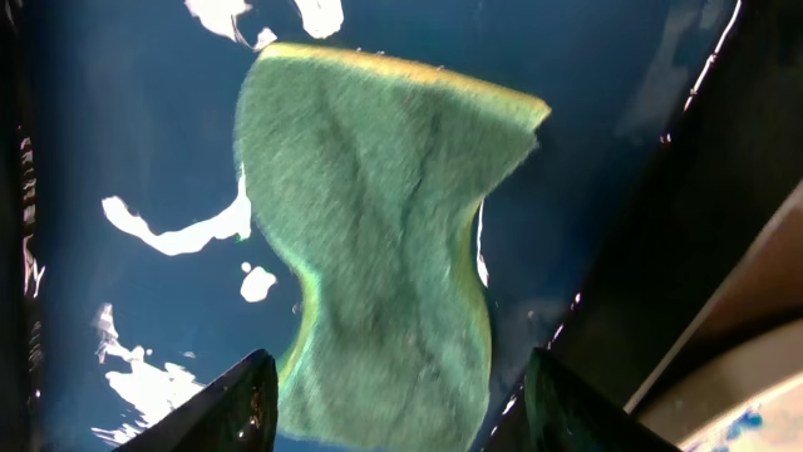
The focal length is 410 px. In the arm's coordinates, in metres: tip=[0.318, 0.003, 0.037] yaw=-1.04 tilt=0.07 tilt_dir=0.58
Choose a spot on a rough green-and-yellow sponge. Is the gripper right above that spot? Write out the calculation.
Rough green-and-yellow sponge: at (383, 138)
Spot straight below the gripper: (399, 291)
Offset right in the image ≈ -0.004 m
Offset up in the image ≈ 0.048 m
Image right, in the arm's axes = (cos(yaw), sin(yaw)) = (cos(-1.04), sin(-1.04)) = (0.506, -0.862)
Image up, in the arm's axes = (-sin(yaw), cos(yaw)) = (0.862, 0.506)
Move = offset right × image right + offset up × image up = -0.004 × (0.506, -0.862) + 0.048 × (0.862, 0.506) = (0.039, 0.028) m
Target = tip + move = (0.318, 0.003) + (0.039, 0.028) = (0.357, 0.031) m
Distance to move = √(0.039² + 0.028²) = 0.048 m
Lined up (within 0.02 m)? 0.048 ≥ 0.02, so no
